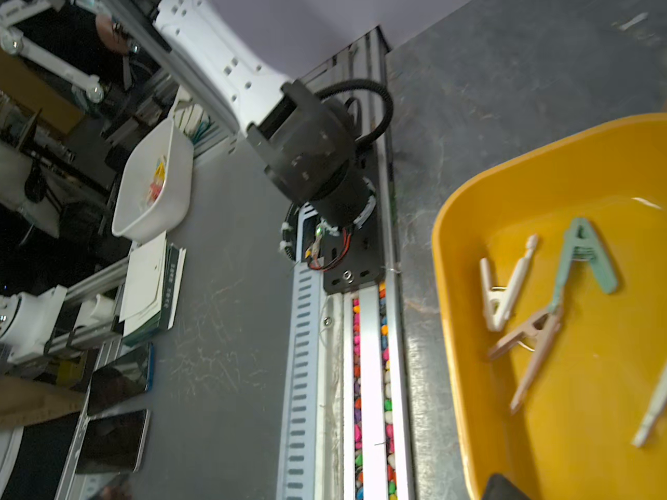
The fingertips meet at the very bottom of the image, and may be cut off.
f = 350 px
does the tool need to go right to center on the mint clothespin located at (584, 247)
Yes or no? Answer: Yes.
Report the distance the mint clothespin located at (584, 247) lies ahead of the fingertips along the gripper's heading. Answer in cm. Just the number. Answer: 17.8
